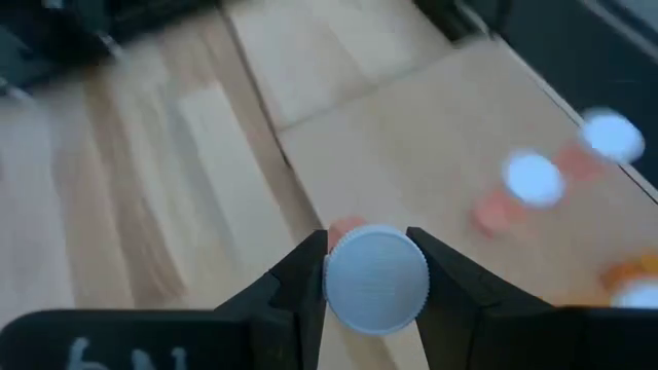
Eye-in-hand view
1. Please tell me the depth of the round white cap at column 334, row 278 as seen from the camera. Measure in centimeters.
8 cm.
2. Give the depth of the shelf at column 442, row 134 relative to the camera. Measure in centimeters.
23 cm.
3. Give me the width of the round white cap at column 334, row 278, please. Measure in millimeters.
26 mm.
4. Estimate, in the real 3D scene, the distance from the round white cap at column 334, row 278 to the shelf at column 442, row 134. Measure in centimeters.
18 cm.
